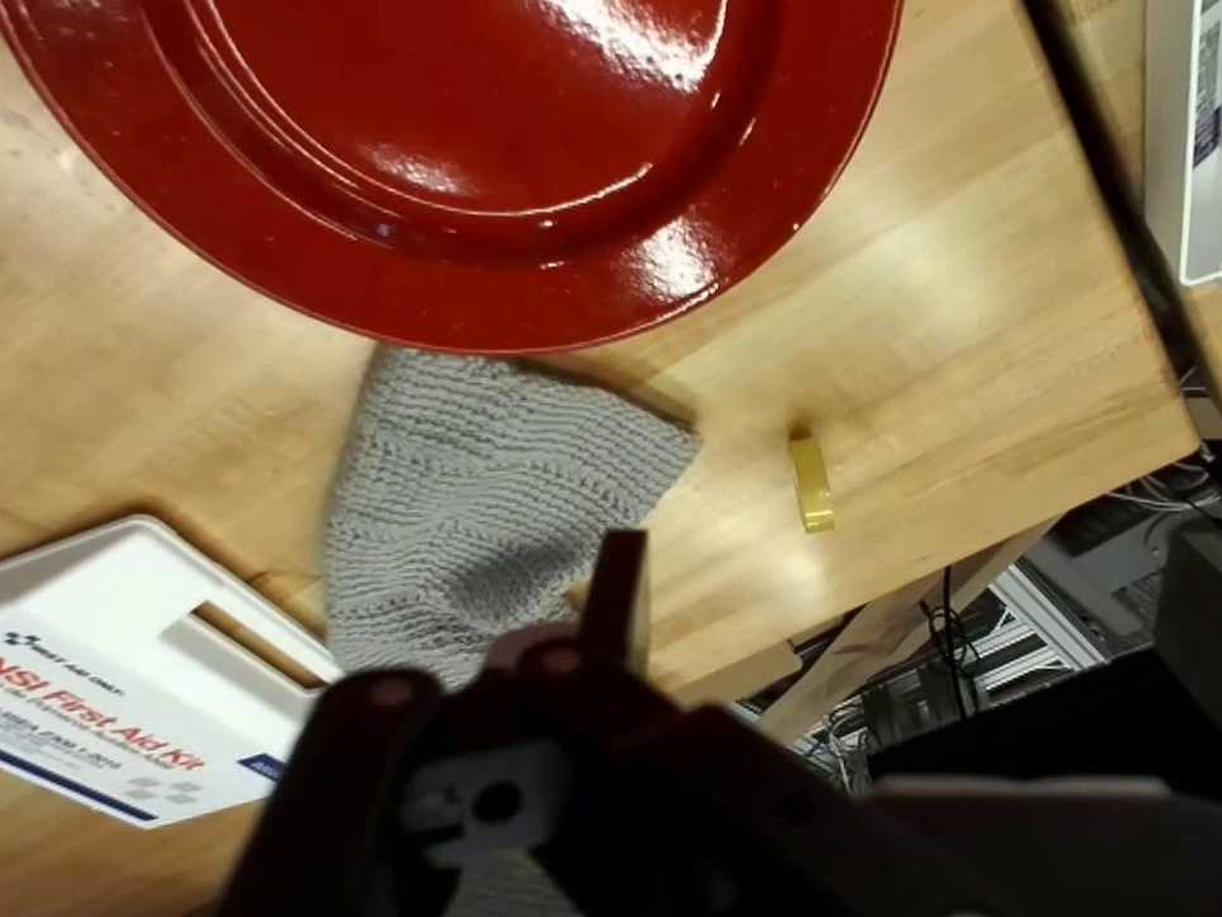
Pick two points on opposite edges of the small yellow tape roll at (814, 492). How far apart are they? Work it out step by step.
True size ≈ 4.4 cm
Edge pixels: (805, 438), (820, 532)
Apparent size = sqrt((820 - 805)^2 + (532 - 438)^2) = 95 px
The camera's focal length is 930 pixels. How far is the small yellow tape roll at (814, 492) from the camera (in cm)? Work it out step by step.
Depth = focal length * true size / apparent size = 930 * 4.4 / 95 = 43.1 cm
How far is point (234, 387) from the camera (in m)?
0.388
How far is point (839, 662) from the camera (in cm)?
211.1
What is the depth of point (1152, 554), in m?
2.079
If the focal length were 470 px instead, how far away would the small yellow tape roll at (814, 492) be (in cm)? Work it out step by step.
Depth = focal length * true size / apparent size = 470 * 4.4 / 95 = 21.8 cm
